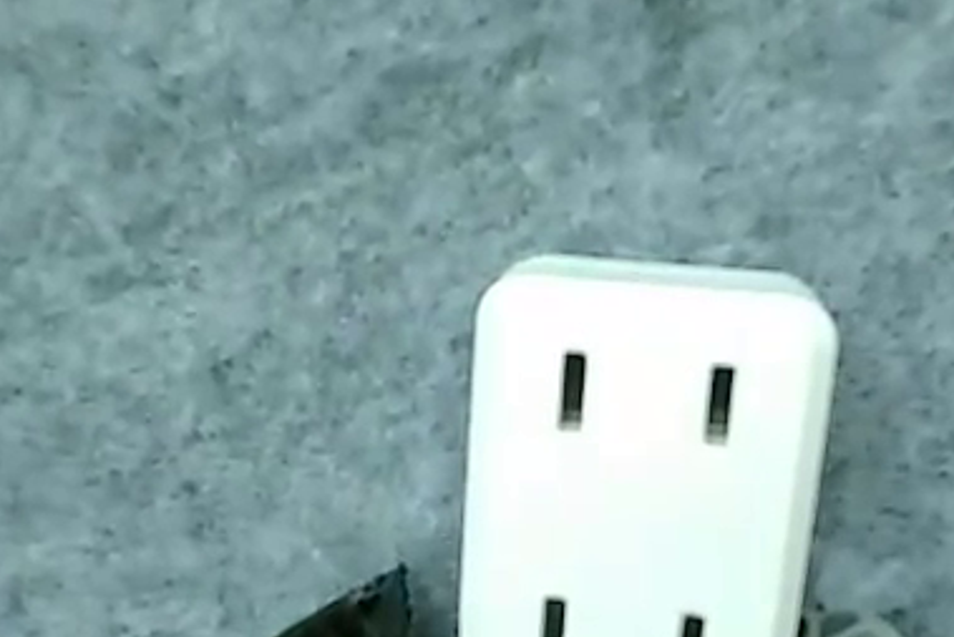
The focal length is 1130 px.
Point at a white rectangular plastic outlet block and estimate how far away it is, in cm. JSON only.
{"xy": [648, 394], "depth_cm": 9.9}
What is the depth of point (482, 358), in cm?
10.1
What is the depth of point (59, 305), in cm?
11.4
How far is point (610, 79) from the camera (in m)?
0.104
